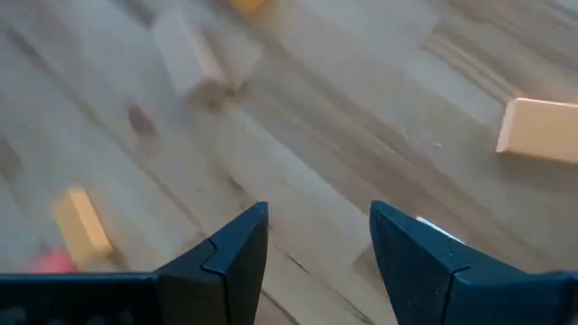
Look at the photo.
What planar nudge makes the fingers point straight at the block seen at <538, 134> (centimetres)? Roughly is fine.
Answer:
12 cm to the right / 2 cm up
tcp to the block seen at <538, 134> along the approach axis, how far
Give it in centimetres. Roughly is fine.
Answer:
5 cm
